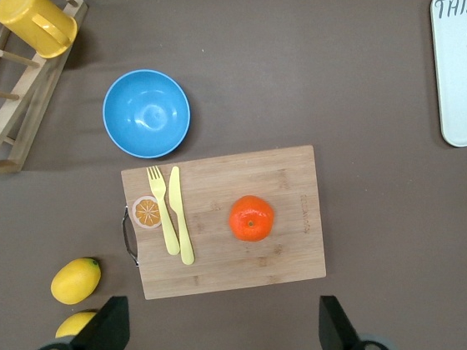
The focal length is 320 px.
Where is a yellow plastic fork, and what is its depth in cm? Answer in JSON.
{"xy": [158, 187], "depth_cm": 54.4}
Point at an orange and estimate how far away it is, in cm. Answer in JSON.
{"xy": [251, 214], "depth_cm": 49.8}
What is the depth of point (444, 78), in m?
0.540
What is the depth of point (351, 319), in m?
0.597
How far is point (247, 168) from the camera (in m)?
0.547
